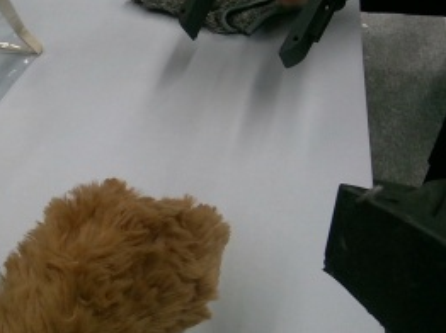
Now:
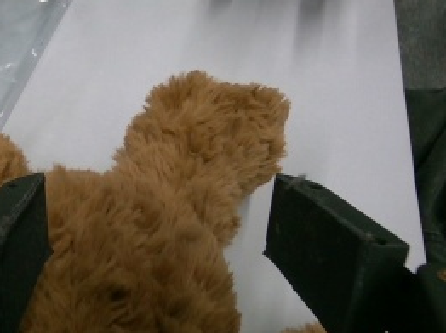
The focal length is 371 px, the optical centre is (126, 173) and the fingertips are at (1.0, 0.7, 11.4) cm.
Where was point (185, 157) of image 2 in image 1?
[70, 308]
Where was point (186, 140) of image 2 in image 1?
[73, 283]
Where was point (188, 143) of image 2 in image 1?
[75, 287]
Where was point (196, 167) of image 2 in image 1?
[82, 322]
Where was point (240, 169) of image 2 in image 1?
[153, 316]
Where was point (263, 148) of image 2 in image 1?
[186, 289]
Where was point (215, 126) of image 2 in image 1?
[119, 263]
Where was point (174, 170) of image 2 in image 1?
[48, 329]
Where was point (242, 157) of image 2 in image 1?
[155, 302]
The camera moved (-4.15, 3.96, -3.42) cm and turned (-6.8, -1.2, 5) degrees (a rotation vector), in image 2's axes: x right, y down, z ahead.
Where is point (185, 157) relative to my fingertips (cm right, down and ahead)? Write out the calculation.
Same point in image 1: (70, 308)
Lens distortion: small
Corrected for the turn = (70, 308) rotated by (6.8, 1.2, -5) degrees = (89, 264)
Parallax in y = 264 - 157 = 107 px
Pixels from centre = 264 - 173 = 91 px
Depth = (focal length * move down - pixels from centre * move ahead) / parallax = (371 * 3.96 - 91 * (-3.42)) / 107 = (1469.16 - (-311.22)) / 107 = 1780.38 / 107 = 16.6 cm
Right of the camera = (x - centre x) * depth / focal length = (185 - 126) * 16.6 / 371 = 2.6 cm
Down from the camera = (y - centre y) * depth / focal length = (157 - 173) * 16.6 / 371 = -0.7 cm
From the fingertips = (right, down, depth) - fingertips = (2.6, -0.7, 16.6) - (1.0, 0.7, 11.4) = (1.6, -1.4, 5.2) cm
If I closed now, would that point be between the fingertips? no
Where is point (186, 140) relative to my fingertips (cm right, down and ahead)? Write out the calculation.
Same point in image 1: (73, 283)
Lens distortion: small
Corrected for the turn = (73, 283) rotated by (6.8, 1.2, -5) degrees = (90, 240)
Parallax in y = 240 - 140 = 100 px
Pixels from centre = 240 - 173 = 67 px
Depth = (focal length * move down - pixels from centre * move ahead) / parallax = (371 * 3.96 - 67 * (-3.42)) / 100 = (1469.16 - (-229.14)) / 100 = 1698.3 / 100 = 17.0 cm
Right of the camera = (x - centre x) * depth / focal length = (186 - 126) * 17.0 / 371 = 2.7 cm
Down from the camera = (y - centre y) * depth / focal length = (140 - 173) * 17.0 / 371 = -1.5 cm
From the fingertips = (right, down, depth) - fingertips = (2.7, -1.5, 17.0) - (1.0, 0.7, 11.4) = (1.7, -2.2, 5.6) cm
If I closed now, would that point be between the fingertips? no
